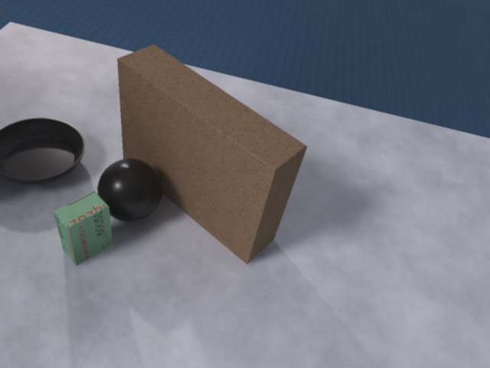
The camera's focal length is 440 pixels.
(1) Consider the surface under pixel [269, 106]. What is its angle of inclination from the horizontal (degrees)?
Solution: 0°.
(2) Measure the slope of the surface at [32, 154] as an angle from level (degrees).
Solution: 0°.
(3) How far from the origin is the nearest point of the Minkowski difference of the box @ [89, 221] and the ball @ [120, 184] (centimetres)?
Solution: 0.7 centimetres.
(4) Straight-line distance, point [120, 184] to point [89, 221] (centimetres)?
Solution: 4.2 centimetres.
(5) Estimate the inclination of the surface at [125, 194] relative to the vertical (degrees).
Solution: 41°.
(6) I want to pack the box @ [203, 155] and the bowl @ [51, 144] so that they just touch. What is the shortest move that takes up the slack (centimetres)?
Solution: 3.6 centimetres.
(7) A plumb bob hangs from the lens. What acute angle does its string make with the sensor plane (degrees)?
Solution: 46°.
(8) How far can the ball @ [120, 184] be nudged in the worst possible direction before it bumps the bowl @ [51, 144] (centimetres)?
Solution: 3.5 centimetres.
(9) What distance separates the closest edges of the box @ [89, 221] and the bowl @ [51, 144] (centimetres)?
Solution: 5.9 centimetres.
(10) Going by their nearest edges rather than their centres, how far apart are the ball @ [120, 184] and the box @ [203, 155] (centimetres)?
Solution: 0.6 centimetres.
